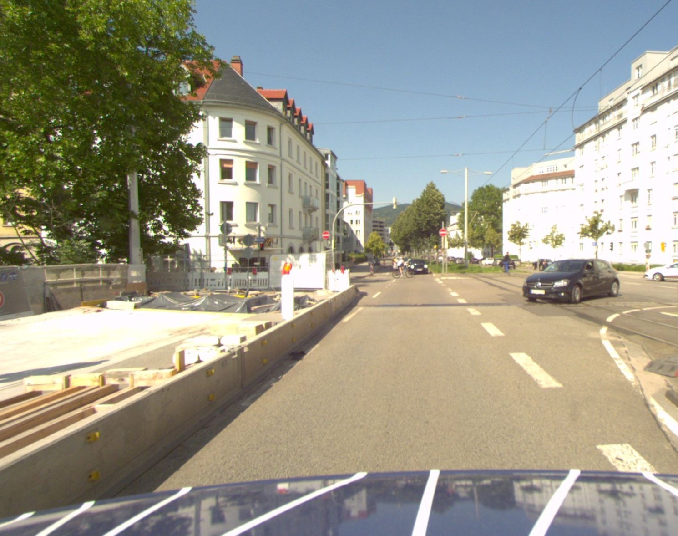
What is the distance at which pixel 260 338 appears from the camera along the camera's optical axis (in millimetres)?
7510

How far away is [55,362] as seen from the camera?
8.86 meters

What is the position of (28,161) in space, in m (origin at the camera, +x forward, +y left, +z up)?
(17.85, 10.63, 3.82)

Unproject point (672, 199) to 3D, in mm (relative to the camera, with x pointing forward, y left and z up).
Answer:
(34272, -32675, 6740)

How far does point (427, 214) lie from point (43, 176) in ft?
109

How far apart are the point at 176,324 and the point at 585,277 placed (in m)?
12.3

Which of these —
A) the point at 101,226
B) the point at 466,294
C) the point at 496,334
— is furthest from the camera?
the point at 101,226

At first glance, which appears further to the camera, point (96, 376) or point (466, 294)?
point (466, 294)

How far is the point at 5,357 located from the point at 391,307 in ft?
30.0

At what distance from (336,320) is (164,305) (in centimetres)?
744

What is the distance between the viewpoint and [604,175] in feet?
155

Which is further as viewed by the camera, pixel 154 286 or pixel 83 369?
pixel 154 286

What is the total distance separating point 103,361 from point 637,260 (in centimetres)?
4892

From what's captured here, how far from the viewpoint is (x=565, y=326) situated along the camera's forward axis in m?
8.63

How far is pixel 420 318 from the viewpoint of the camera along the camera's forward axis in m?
11.2

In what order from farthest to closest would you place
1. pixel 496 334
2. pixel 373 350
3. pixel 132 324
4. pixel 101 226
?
pixel 101 226 → pixel 132 324 → pixel 496 334 → pixel 373 350

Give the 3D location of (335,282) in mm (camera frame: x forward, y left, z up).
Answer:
(20315, -50, -669)

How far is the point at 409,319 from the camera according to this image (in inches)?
432

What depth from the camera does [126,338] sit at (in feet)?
36.1

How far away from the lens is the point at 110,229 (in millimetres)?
20231

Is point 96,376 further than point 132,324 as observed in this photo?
No

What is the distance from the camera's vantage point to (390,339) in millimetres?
8541

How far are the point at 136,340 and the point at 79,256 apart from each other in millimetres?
9786
